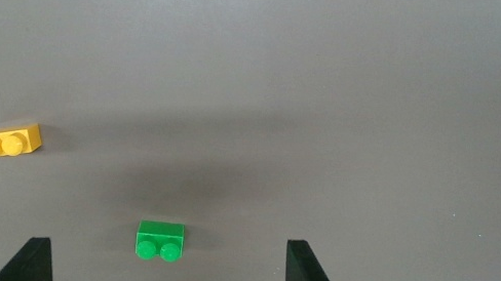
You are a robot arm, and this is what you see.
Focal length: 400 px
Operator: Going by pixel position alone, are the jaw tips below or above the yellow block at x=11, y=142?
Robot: below
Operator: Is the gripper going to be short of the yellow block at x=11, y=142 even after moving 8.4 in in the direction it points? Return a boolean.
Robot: true
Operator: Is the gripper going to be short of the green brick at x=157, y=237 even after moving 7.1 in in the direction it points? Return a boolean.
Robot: true
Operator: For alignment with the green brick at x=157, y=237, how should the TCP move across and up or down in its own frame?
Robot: left 4.2 cm, down 15.7 cm
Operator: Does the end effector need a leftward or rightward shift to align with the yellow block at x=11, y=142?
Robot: left
